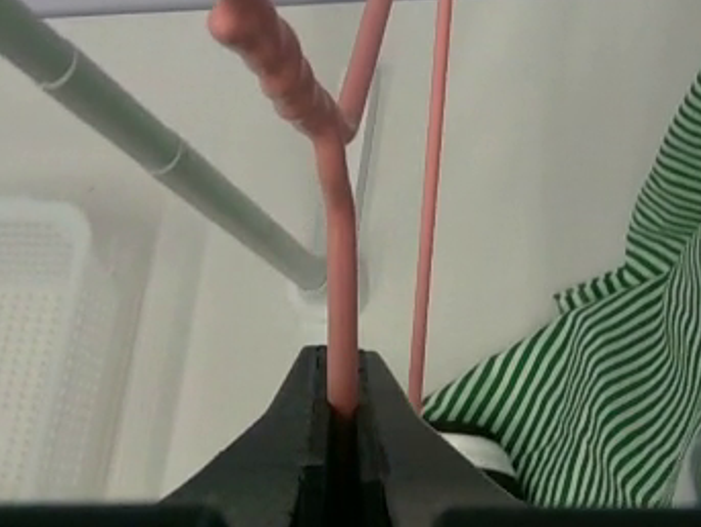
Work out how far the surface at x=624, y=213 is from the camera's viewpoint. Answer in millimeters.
approx. 563 millimeters

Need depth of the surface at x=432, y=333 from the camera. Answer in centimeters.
approx. 58.1 centimeters

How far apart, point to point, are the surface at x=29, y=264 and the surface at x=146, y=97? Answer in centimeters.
approx. 18.9 centimeters

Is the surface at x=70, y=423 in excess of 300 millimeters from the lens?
yes

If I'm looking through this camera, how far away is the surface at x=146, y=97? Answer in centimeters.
approx. 74.9 centimeters

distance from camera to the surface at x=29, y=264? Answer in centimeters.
approx. 68.6 centimeters

